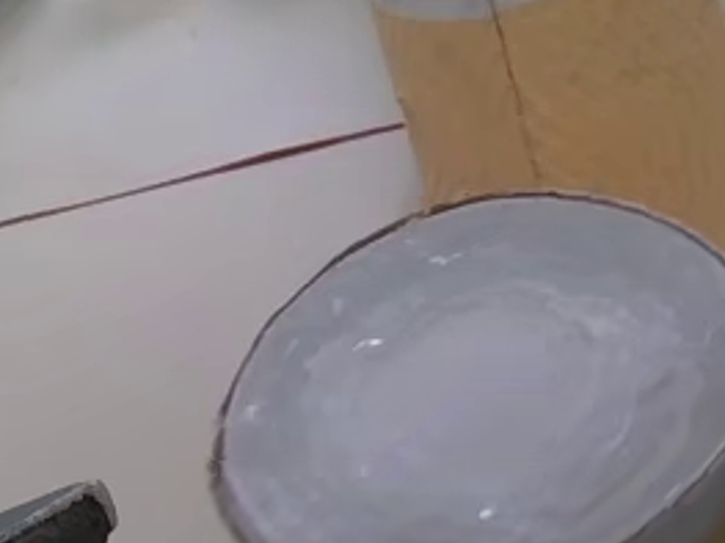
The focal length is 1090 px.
Say whether the spot at pixel 525,384 sits closer to the lens than the spot at pixel 119,199 does.
Yes
Find the distance between the spot at pixel 106,23 and the camera. [cm] No need to be exact. Digits only.
44
Could you estimate how far the spot at pixel 461,373 is from the camera, in cm? No need to be exact. Digits only.
10
is the spot at pixel 580,530 closer than 3.6 cm to the camera
No
The spot at pixel 461,373 from the spot at pixel 106,23, distance, in cm? No need to be exact. Digits only.
38
